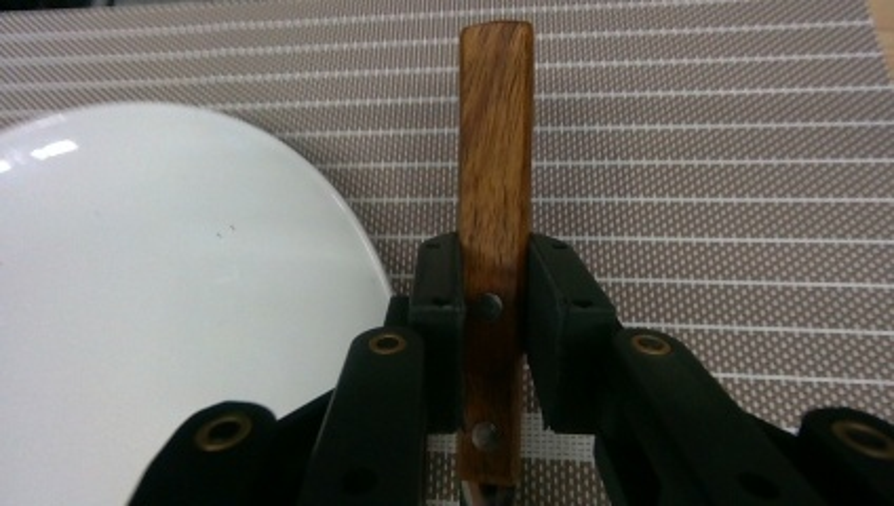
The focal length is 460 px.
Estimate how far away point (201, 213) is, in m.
0.147
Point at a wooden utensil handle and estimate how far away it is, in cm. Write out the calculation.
Position in the image: (494, 43)
Edges: (462, 253), (525, 254)
Size in the image = √((525 - 462)² + (254 - 253)²) = 63 px
True size ≈ 1.2 cm
Distance from the camera = focal length · true size / size in the image = 460 · 1.2 / 63 = 8.8 cm
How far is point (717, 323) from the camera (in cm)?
12.4
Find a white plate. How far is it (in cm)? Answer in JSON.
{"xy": [195, 283], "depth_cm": 14.1}
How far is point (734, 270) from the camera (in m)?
0.128
